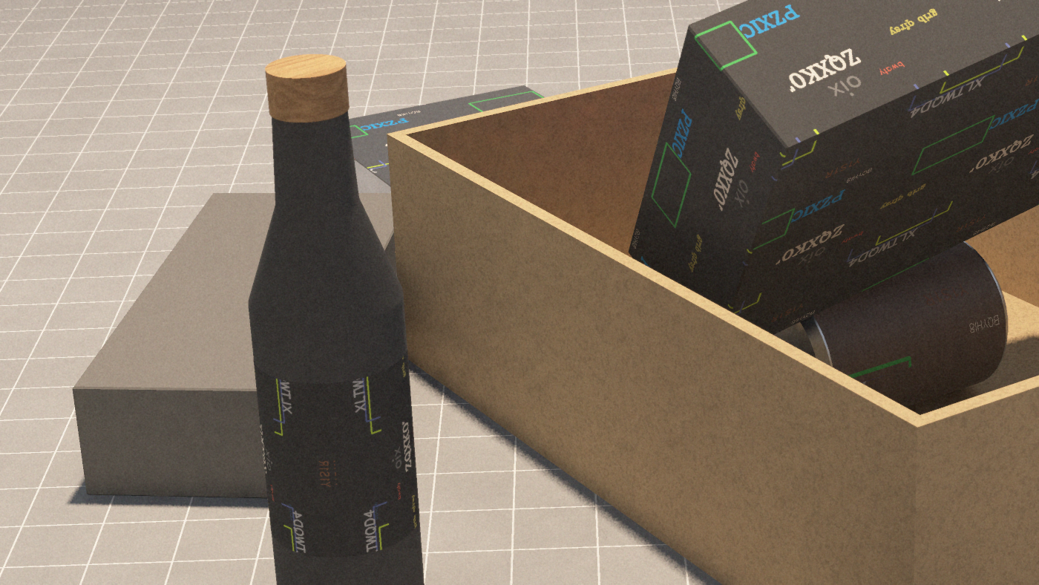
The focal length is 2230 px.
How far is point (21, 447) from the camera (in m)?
1.068
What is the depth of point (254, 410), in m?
0.990
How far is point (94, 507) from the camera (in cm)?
100.8
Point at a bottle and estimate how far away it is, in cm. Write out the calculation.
Position in the image: (330, 353)
Endpoints: (251, 328), (404, 316)
Size in the image = √((404 − 251)² + (328 − 316)²) = 153 px
Real size ≈ 5.9 cm
Distance = focal length × real size ÷ size in the image = 2230 × 5.9 ÷ 153 = 86.0 cm
